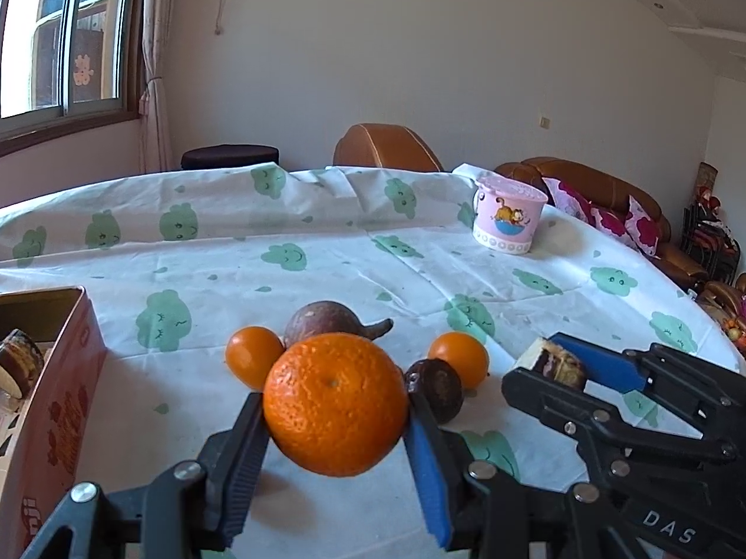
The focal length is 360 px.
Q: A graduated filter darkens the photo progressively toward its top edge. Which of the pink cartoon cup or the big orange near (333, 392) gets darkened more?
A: the pink cartoon cup
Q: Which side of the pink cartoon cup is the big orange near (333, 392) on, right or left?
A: left
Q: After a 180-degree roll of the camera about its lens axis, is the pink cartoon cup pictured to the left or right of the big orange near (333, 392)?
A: left
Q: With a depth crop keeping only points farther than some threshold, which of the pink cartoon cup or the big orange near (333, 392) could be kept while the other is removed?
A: the pink cartoon cup
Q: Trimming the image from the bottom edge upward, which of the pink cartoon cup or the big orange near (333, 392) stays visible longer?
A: the pink cartoon cup
